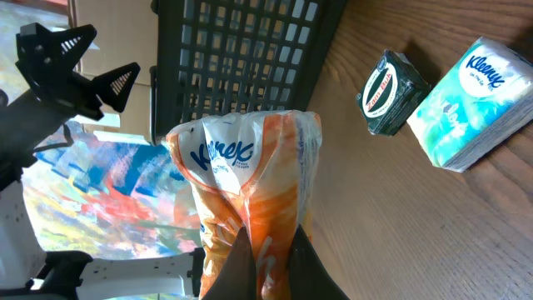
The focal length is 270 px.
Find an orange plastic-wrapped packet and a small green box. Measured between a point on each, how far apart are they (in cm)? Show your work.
Orange plastic-wrapped packet: pixel (245, 155), depth ≈ 8.2 cm
Small green box: pixel (396, 88), depth ≈ 24.2 cm
Offset across the image ≈ 13.7 cm
Depth offset = 24.2 - 8.2 = 16.0 cm
Distance = √(offset across the image² + depth offset²) = √(13.7² + 16.0²) = 21.1 cm
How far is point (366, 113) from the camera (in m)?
0.28
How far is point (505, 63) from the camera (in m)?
0.15
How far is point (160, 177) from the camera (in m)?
1.08
